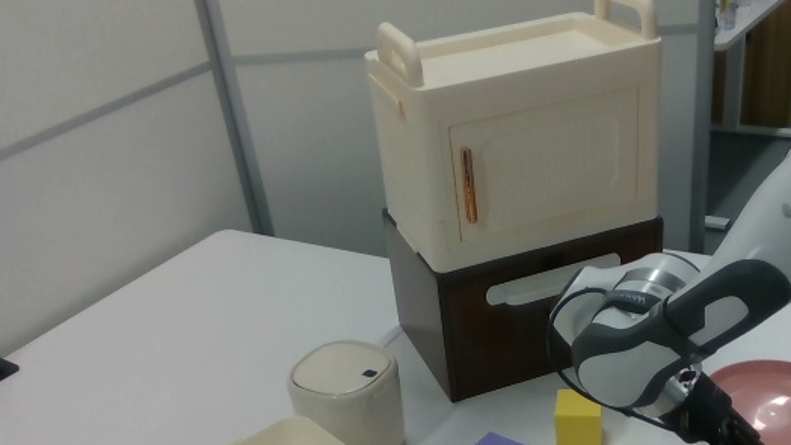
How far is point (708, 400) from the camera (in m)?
1.029
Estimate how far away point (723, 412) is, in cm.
103.1
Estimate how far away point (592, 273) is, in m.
1.002
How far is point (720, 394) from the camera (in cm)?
104.0
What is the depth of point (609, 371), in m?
0.889
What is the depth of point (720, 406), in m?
1.032
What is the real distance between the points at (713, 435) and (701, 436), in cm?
1.3
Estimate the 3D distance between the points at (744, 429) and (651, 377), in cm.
25.7
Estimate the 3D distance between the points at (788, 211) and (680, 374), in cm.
30.8
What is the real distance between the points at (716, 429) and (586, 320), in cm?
19.3
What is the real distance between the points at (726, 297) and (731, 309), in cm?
1.2
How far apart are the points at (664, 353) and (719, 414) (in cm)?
21.5
